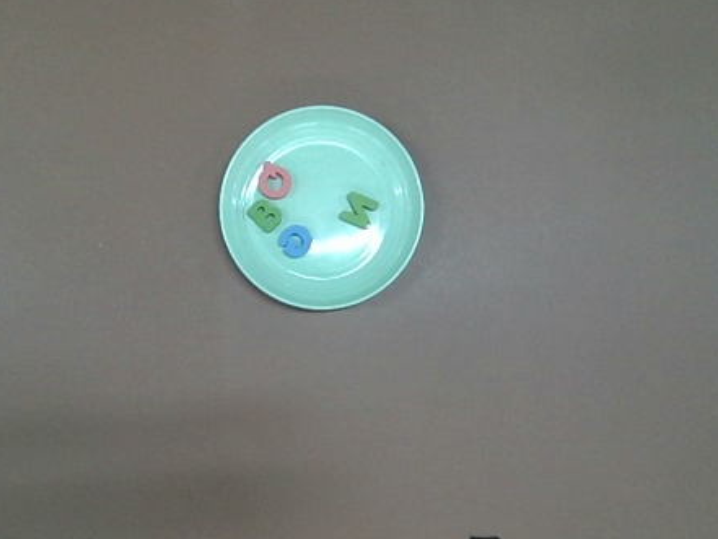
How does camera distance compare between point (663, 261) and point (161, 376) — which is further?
point (663, 261)

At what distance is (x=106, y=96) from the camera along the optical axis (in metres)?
0.64

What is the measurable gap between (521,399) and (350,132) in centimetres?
31.8

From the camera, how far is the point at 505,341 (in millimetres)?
642

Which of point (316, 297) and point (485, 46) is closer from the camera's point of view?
point (316, 297)

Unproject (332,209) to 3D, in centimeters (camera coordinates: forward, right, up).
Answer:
(63.7, -2.7, 5.9)

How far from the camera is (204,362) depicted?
0.62m

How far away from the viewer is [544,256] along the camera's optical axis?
652 mm

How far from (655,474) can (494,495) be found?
0.547 ft

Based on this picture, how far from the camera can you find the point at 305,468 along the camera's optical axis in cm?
61.7

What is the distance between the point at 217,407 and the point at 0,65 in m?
0.41

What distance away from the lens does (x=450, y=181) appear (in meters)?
0.65

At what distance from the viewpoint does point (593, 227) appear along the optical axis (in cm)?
65.8

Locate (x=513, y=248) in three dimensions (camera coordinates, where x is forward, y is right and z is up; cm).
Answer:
(65.1, 15.6, 2.0)

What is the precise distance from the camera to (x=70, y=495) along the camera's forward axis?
1.969 ft

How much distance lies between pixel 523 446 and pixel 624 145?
1.063 feet

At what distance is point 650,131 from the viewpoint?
671 mm

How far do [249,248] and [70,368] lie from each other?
218 mm

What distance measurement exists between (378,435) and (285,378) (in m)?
0.11

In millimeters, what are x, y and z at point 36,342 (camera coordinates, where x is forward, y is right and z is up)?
(612, -325, -73)
